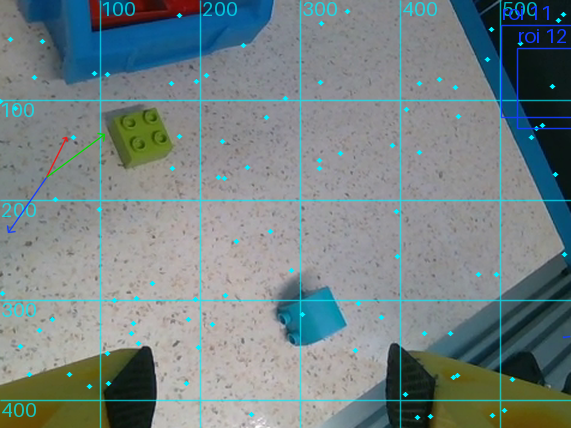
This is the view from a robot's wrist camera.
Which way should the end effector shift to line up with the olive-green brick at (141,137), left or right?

Left.

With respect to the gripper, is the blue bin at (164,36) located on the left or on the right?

Left.

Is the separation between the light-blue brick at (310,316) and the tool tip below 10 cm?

No.

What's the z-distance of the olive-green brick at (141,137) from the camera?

31.3 cm.

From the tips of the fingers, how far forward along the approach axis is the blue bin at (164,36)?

24.8 cm.

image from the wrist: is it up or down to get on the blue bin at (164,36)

Up.

